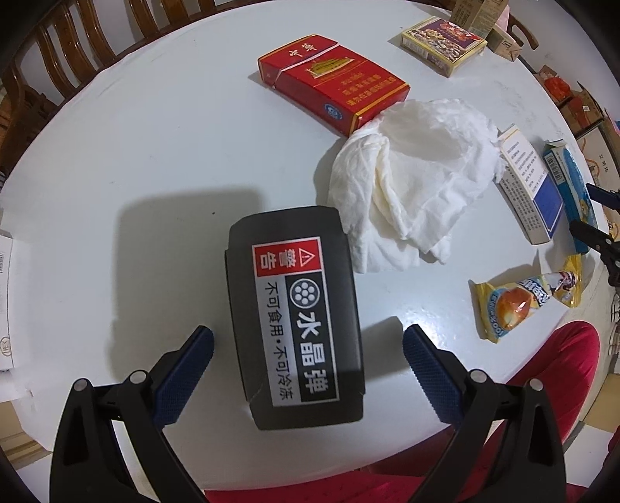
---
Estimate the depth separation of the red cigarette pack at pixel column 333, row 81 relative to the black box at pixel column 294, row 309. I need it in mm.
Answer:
Approximately 24 mm.
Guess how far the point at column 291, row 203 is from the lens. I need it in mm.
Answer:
Approximately 124 mm.
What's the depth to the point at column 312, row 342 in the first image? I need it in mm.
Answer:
Approximately 89 mm.
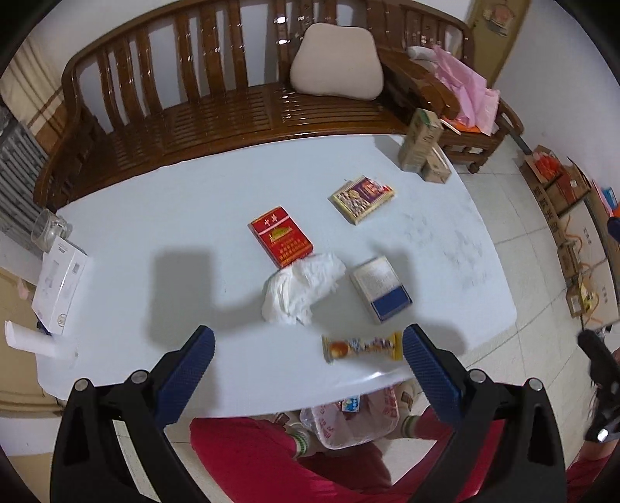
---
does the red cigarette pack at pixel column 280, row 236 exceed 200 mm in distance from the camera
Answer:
Yes.
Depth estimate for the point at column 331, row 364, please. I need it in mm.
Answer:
Approximately 294 mm.
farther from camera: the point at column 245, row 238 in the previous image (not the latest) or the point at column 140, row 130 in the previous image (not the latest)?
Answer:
The point at column 140, row 130 in the previous image (not the latest).
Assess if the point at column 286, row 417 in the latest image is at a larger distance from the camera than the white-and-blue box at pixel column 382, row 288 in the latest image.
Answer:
Yes.
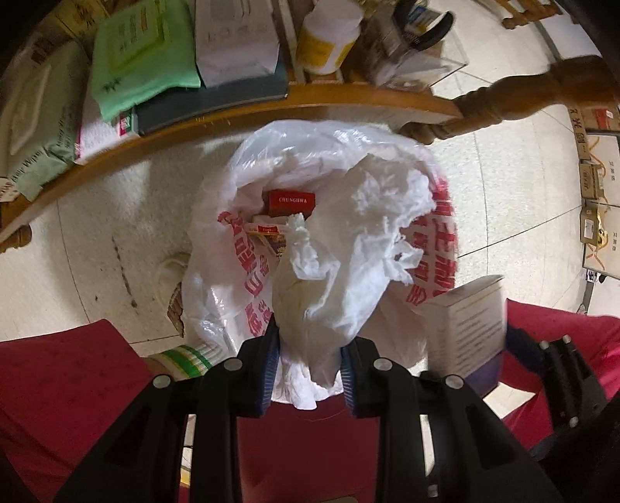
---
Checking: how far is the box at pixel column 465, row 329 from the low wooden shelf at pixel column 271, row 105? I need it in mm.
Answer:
Approximately 228 mm.
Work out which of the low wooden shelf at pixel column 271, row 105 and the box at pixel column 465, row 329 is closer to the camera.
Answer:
The box.
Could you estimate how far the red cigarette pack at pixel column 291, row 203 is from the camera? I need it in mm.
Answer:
Approximately 263 mm.
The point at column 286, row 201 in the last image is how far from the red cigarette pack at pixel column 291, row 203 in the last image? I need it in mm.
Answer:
Approximately 6 mm.
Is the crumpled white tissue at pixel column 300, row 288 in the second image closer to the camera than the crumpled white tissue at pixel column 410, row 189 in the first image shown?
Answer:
No.
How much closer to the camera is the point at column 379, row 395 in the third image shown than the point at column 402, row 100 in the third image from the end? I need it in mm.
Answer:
60 mm.
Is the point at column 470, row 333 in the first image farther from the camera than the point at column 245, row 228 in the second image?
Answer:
No.
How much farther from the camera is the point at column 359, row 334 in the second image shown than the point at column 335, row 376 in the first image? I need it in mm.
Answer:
223 mm.
